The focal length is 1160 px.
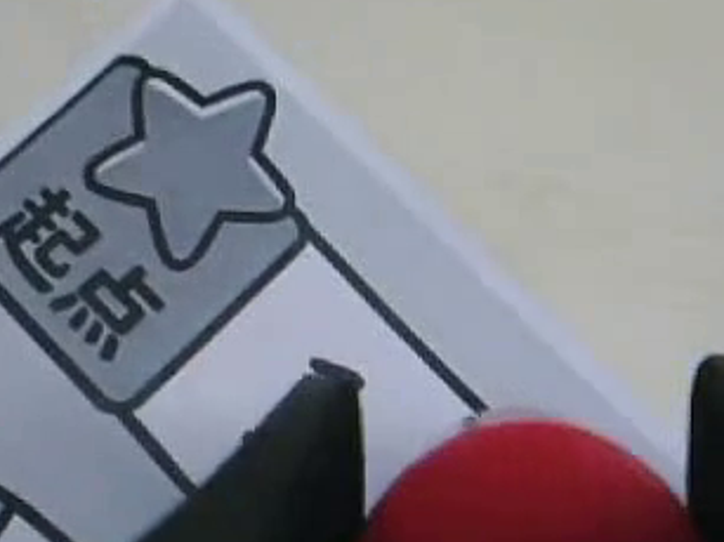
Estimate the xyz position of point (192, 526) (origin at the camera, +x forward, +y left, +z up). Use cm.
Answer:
(8.8, 1.2, -1.8)

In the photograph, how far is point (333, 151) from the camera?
224 millimetres

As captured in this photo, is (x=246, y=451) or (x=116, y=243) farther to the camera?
(x=116, y=243)

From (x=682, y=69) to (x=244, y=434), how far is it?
10.8 centimetres

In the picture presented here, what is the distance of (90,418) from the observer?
0.22 metres

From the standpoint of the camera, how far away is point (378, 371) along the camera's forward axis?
0.21 m

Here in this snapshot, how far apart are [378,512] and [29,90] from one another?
0.15 meters

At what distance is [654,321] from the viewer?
0.21 m

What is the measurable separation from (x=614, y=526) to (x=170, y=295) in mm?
130

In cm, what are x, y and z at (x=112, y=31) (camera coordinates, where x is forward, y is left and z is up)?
(23.3, 4.9, 4.7)

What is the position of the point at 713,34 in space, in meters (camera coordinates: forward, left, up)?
(0.222, -0.069, 0.047)

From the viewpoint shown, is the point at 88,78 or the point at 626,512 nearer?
the point at 626,512

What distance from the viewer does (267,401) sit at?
8.52 inches

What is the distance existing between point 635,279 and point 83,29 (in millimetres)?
118

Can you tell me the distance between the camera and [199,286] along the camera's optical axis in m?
0.22

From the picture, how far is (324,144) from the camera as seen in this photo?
225mm

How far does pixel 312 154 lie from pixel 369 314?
3.3 cm

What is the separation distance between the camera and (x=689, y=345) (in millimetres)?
211

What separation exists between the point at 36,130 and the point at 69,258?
2.6 centimetres

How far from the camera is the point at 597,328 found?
0.21 metres

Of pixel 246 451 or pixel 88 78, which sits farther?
pixel 88 78
